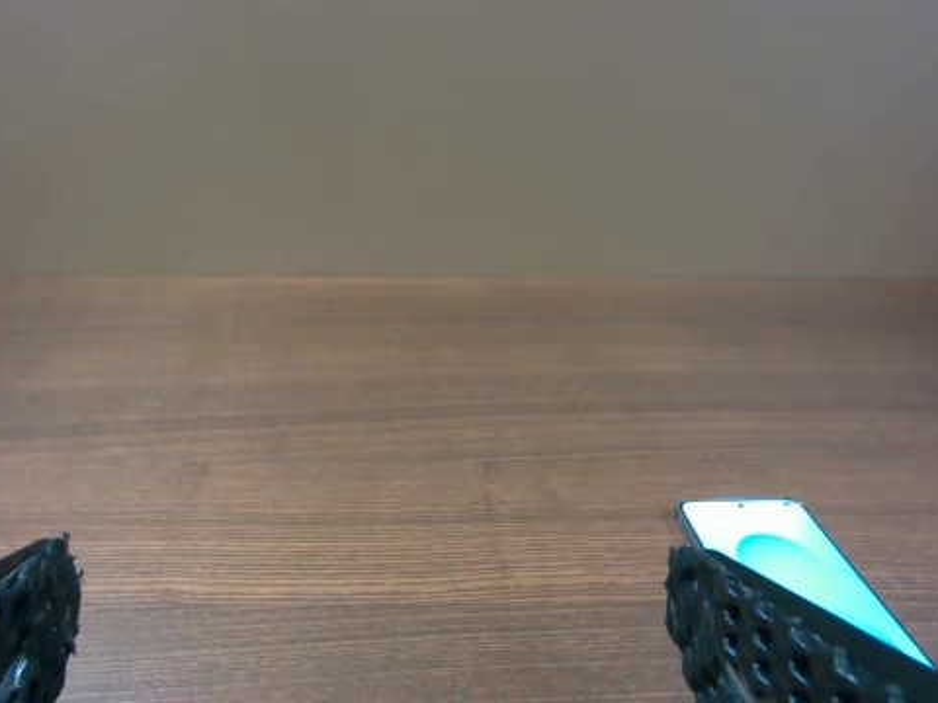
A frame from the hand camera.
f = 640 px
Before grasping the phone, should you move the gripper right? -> Yes.
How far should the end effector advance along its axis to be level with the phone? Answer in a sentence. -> Only counting the approach direction, the phone is forward of the fingertip plane by 18.5cm.
